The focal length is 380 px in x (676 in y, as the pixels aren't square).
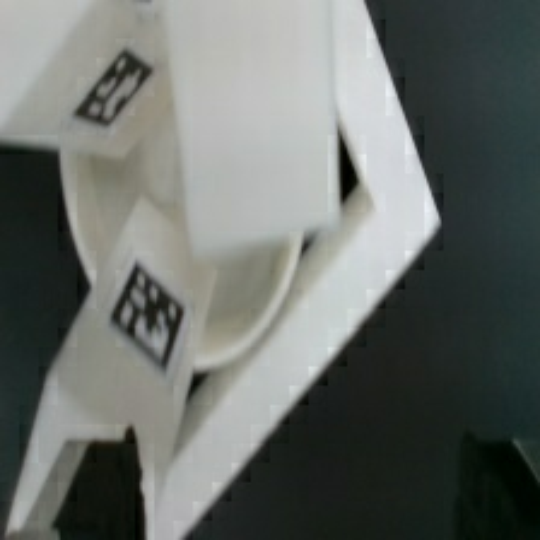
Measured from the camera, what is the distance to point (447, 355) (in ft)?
0.662

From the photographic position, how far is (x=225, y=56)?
8.3 cm

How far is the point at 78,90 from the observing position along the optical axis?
10.5 centimetres

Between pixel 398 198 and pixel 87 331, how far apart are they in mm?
118

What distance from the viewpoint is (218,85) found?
3.28 inches

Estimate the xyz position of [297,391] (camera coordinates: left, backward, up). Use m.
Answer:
(-0.011, -0.171, -0.032)

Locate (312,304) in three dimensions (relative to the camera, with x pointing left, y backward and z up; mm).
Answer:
(-17, -164, -10)

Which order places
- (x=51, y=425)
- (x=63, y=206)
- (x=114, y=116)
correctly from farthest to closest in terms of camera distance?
(x=63, y=206)
(x=114, y=116)
(x=51, y=425)

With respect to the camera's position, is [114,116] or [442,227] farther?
[442,227]

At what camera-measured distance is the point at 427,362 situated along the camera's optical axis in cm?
20.2

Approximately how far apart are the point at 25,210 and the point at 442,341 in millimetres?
212

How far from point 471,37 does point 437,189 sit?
0.134 feet

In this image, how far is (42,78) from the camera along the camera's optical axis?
0.091m

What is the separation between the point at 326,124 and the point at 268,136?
13 millimetres

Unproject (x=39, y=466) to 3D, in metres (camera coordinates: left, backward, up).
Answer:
(0.065, -0.105, -0.031)

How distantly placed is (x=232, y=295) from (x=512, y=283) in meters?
0.143

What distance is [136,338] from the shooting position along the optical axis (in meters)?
0.123

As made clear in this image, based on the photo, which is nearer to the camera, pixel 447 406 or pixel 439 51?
pixel 439 51

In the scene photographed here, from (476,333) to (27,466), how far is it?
0.651 feet

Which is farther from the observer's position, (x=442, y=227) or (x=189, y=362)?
(x=442, y=227)

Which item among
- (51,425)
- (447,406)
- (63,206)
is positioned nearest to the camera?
(51,425)

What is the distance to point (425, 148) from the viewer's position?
183 mm

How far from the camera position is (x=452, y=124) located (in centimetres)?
18.1
